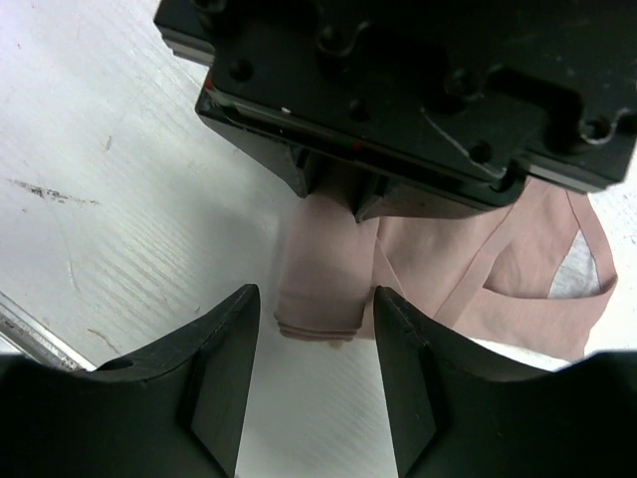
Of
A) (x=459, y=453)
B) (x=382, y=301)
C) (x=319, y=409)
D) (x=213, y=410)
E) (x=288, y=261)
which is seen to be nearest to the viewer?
(x=459, y=453)

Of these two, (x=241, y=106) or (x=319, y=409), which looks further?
(x=319, y=409)

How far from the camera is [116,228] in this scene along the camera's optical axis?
15.0 cm

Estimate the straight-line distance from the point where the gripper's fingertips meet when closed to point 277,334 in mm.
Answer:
30

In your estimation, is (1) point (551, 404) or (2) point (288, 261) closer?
(1) point (551, 404)

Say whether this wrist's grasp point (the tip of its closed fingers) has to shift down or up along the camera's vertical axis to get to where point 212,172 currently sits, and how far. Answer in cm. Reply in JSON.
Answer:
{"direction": "up", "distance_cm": 4.5}

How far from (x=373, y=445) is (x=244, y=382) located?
8.7cm

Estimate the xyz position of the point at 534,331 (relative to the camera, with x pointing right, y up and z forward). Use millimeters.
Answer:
(105, -45, 186)

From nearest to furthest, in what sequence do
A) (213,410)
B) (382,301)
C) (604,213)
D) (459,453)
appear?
1. (459,453)
2. (213,410)
3. (382,301)
4. (604,213)

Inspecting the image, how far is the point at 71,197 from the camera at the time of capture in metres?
0.147

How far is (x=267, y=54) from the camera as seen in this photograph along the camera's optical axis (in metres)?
0.063

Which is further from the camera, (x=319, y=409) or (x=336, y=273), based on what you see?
(x=319, y=409)

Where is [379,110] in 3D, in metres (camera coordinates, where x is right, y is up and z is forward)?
(0.010, 0.020, 0.062)

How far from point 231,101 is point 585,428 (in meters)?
0.064

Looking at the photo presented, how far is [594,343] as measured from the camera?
0.195 meters

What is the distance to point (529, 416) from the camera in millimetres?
44

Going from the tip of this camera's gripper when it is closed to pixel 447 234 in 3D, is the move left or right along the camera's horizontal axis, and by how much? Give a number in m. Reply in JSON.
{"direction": "right", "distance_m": 0.058}

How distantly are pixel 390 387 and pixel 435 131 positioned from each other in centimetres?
7.5

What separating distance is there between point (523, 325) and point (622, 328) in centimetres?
6.0

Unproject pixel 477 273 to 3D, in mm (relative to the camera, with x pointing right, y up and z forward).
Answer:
(70, -16, 170)

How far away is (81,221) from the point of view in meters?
0.148

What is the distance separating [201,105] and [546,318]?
0.602 ft

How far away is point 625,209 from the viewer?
194 mm

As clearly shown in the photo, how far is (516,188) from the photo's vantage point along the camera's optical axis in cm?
7.2

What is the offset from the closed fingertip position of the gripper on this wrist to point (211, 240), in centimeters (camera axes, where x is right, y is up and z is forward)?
(-3.9, 1.8, 0.8)

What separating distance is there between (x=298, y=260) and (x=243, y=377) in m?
0.043

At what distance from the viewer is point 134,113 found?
0.490 feet
